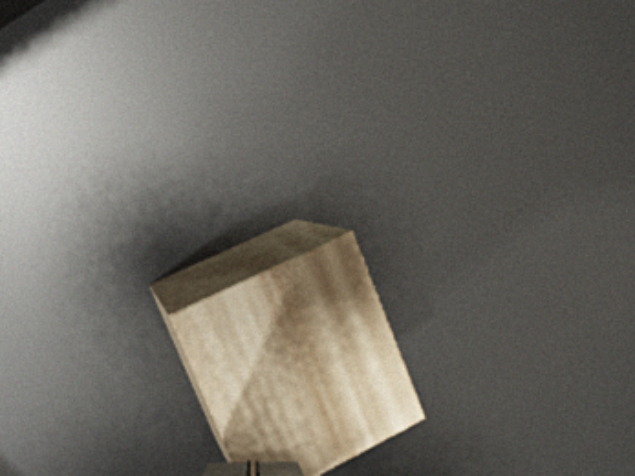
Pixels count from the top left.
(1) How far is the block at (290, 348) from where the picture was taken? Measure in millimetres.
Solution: 127 millimeters
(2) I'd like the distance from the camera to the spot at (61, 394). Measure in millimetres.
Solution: 149 millimeters
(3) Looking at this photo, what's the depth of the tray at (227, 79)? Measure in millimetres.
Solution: 155 millimeters
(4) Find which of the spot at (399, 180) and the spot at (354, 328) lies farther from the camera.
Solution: the spot at (399, 180)
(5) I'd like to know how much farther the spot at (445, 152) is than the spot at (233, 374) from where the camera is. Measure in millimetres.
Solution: 50 millimeters
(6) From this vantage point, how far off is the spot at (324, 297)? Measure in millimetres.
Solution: 128 millimeters
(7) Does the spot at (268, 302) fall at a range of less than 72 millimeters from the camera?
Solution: no
